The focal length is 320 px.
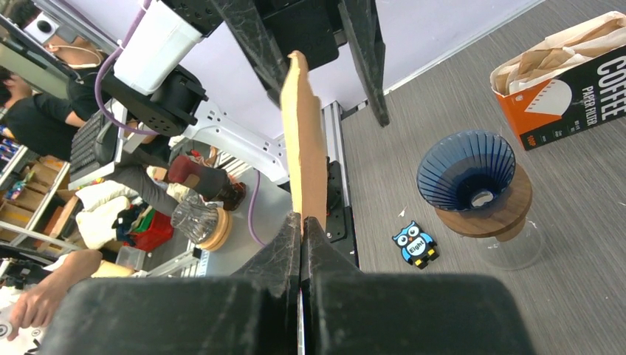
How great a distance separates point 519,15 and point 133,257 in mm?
2738

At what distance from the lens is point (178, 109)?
476 mm

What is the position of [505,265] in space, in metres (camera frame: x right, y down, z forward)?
(0.266, 0.113, 0.429)

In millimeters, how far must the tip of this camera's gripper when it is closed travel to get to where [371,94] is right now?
83

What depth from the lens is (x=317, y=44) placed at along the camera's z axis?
0.727ft

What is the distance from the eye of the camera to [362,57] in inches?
6.95

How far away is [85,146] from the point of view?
0.799 m

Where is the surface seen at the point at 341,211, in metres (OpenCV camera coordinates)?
(0.066, 0.061, 0.655)

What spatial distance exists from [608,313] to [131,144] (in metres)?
0.815

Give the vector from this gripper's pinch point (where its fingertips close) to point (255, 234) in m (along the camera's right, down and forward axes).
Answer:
(-0.133, 0.116, 0.667)

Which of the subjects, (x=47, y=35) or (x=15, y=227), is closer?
(x=47, y=35)

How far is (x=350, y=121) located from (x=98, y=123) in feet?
1.977

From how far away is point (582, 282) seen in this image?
1.214 ft

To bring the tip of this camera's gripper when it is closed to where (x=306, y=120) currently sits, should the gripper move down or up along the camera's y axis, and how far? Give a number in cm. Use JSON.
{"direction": "up", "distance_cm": 4.7}

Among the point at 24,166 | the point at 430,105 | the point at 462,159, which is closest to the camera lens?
the point at 462,159

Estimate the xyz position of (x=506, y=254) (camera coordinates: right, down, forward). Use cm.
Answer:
(27.1, 10.0, 43.4)

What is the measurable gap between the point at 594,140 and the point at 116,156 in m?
0.854

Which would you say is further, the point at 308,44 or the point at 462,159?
the point at 462,159

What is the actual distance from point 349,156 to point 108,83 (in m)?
0.483

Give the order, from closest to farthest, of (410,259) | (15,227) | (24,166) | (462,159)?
(462,159) → (410,259) → (15,227) → (24,166)

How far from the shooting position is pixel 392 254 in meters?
0.547

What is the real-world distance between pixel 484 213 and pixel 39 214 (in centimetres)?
355.3

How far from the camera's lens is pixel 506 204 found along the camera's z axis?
1.009 ft

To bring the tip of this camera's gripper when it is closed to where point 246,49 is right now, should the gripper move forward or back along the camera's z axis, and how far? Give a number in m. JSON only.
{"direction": "forward", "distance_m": 0.035}

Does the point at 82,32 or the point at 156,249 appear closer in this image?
the point at 82,32

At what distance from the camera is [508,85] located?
412 mm

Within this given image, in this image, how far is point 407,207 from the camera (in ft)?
1.875
